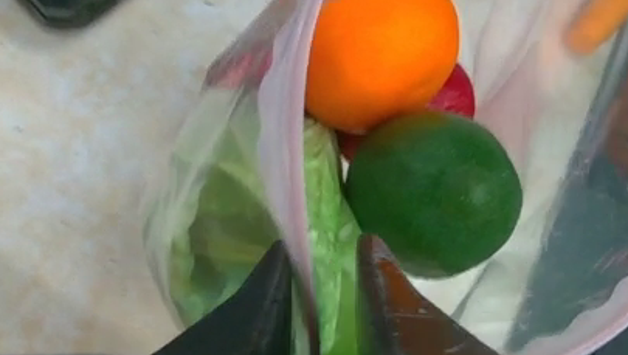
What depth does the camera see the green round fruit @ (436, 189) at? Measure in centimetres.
20.2 cm
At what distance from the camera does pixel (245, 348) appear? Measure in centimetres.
8.6 cm
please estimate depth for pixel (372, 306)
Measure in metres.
0.106 m
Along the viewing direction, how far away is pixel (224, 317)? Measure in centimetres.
9.8 cm
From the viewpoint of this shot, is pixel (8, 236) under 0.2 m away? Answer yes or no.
No
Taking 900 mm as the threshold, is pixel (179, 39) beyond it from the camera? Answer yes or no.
No
